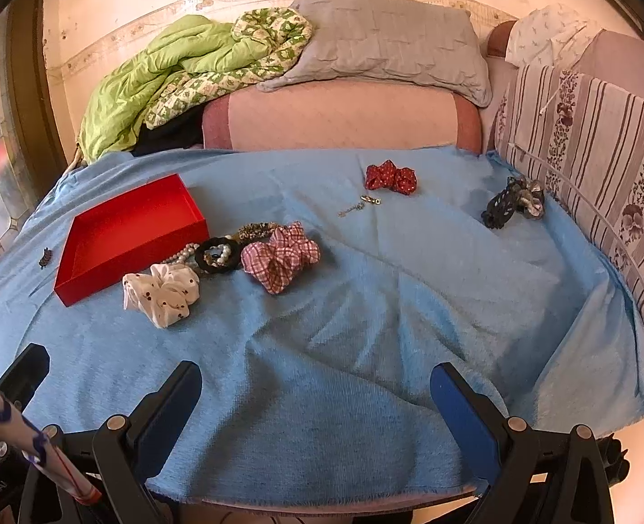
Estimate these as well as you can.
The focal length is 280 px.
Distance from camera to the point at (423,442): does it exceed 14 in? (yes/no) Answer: No.
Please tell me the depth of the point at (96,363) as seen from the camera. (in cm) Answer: It's about 19.7 cm away.
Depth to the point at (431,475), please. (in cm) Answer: 14.0 cm, roughly.
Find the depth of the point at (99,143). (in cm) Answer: About 58.8 cm from the camera.
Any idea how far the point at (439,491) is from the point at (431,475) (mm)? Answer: roughly 16 mm
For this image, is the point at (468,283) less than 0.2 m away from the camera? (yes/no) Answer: No.
